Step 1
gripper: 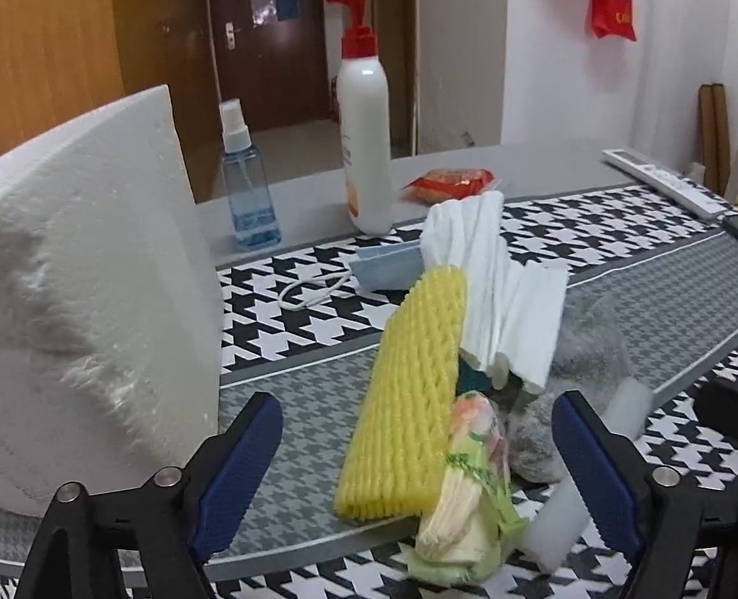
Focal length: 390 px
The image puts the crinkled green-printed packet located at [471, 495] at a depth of 123 mm.
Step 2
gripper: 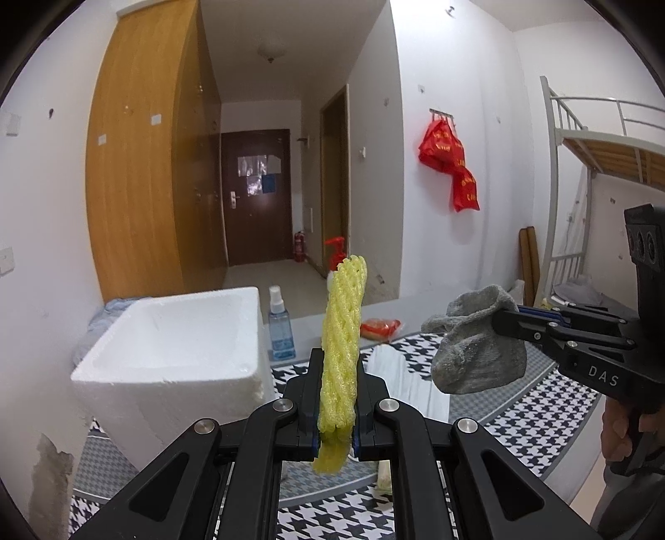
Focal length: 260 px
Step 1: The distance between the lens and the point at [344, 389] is 213 mm.
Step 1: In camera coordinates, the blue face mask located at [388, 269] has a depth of 260 mm.
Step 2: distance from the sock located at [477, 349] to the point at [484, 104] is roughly 2095 mm
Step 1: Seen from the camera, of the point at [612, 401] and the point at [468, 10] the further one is the point at [468, 10].
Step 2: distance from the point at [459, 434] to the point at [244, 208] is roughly 3861 mm
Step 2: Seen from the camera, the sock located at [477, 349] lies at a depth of 155 mm.
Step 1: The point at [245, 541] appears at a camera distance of 148 mm.
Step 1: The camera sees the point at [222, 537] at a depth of 70 mm.
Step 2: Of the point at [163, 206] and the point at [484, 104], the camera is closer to the point at [163, 206].
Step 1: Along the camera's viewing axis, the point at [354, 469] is 142 mm out.
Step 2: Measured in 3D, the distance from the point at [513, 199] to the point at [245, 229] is 3407 mm.
